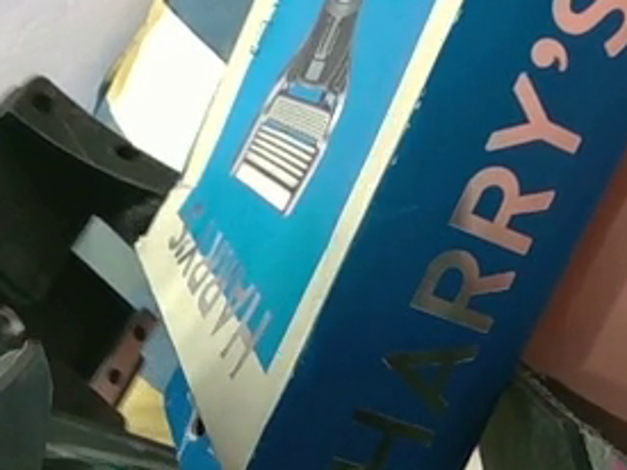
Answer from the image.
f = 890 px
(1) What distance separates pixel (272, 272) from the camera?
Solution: 13.6 centimeters
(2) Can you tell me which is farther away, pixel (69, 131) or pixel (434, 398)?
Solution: pixel (69, 131)
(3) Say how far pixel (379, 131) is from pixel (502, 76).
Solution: 1.7 centimeters
